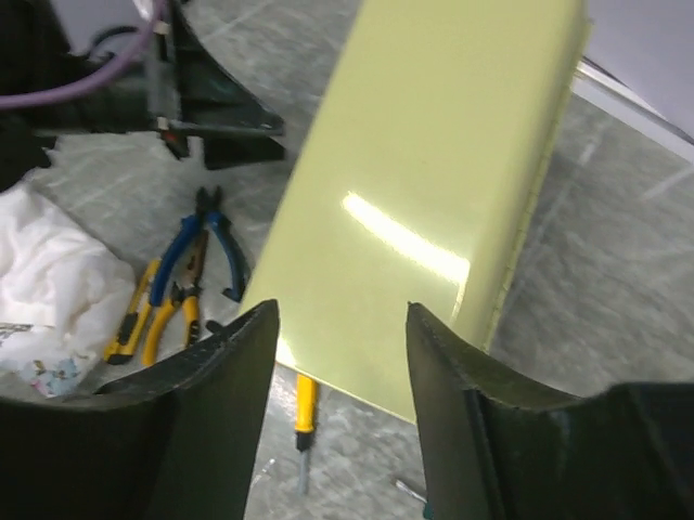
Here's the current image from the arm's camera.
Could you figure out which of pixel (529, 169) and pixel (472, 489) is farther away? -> pixel (529, 169)
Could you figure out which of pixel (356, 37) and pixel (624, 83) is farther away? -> pixel (624, 83)
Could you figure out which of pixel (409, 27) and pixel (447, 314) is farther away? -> pixel (409, 27)
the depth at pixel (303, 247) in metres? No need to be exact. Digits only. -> 0.27
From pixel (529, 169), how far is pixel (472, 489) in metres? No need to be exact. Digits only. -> 0.22
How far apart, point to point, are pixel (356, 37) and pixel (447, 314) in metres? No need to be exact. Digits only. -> 0.20
